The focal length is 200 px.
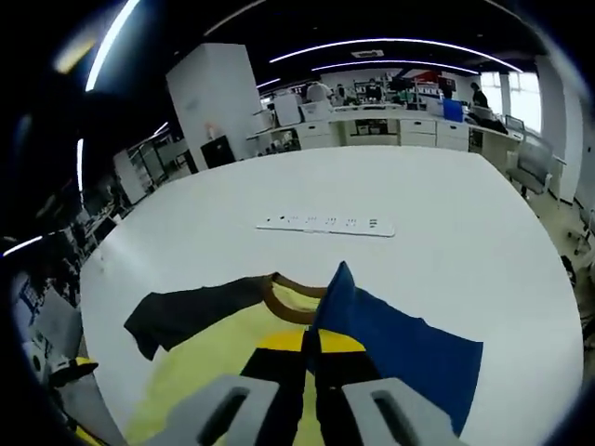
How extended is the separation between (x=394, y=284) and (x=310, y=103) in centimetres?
221.9

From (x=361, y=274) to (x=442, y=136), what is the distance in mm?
2117

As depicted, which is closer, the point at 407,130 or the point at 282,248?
the point at 282,248

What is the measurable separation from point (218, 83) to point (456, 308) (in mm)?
3071

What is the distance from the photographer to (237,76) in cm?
206.3

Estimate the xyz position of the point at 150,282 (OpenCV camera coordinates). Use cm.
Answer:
(-40.5, 11.3, 37.6)

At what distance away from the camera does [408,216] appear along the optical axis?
363 mm

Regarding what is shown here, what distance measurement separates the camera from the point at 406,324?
201mm

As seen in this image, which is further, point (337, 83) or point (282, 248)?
point (337, 83)

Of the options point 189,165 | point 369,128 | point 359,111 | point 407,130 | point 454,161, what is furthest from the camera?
point 369,128

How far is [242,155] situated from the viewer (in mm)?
2482

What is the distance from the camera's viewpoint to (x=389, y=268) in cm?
28.1

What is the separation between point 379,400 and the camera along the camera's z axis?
0.048 metres

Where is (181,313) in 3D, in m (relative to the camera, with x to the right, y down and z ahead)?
(-0.223, 0.133, 0.279)

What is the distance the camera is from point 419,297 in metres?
0.229

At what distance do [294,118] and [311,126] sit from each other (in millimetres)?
257

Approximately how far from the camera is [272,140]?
8.846 ft

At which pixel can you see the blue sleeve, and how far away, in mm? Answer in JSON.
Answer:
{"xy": [395, 339], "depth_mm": 190}
